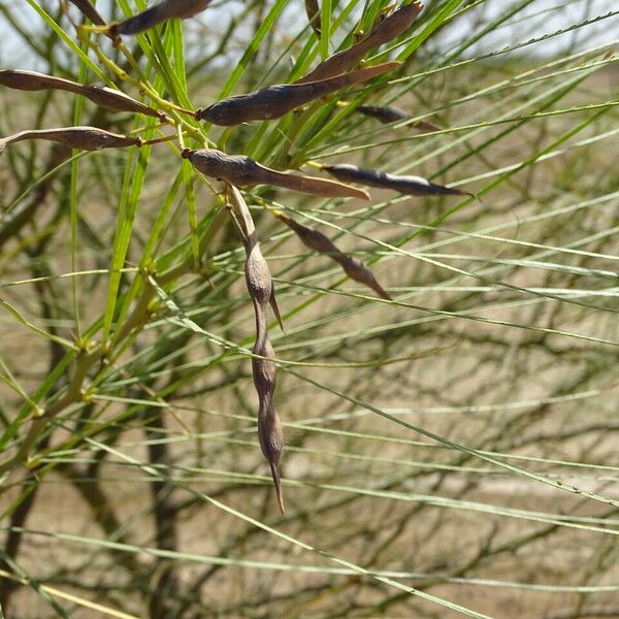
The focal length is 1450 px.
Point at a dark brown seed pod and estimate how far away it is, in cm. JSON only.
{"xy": [283, 98], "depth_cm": 44.9}
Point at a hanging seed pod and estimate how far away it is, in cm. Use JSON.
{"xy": [262, 347], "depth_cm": 44.8}
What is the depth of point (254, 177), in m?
0.457
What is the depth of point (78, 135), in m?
0.480
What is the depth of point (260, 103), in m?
0.451
